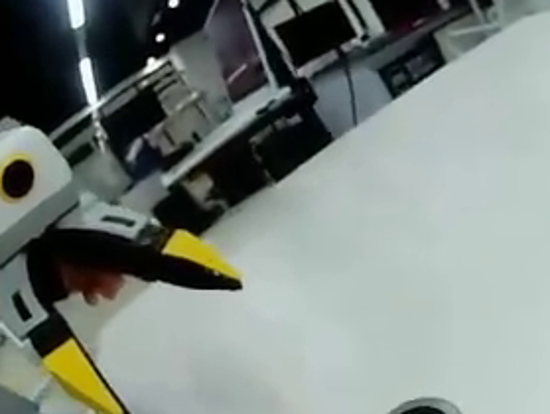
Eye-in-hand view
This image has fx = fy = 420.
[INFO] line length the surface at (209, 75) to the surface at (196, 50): 0.37 m
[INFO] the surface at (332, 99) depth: 1.95 m
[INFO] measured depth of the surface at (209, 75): 4.61 m
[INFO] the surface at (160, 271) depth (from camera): 0.23 m
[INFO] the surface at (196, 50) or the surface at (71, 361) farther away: The surface at (196, 50)
